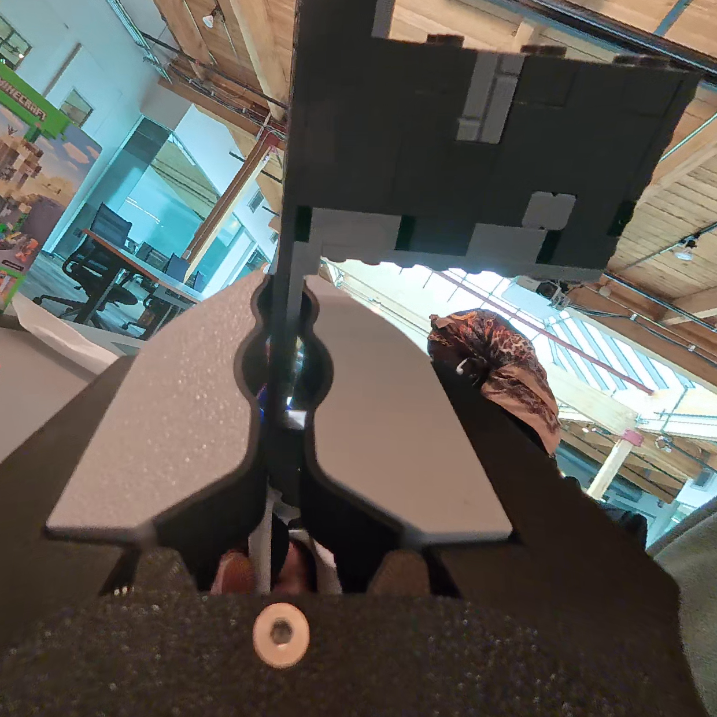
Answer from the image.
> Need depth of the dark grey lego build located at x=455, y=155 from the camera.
About 10.1 cm from the camera.
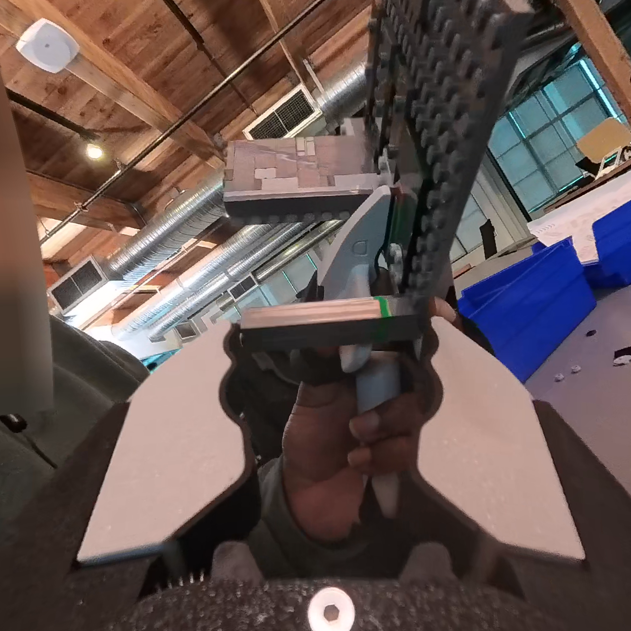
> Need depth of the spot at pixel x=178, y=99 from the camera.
About 377.1 cm from the camera.
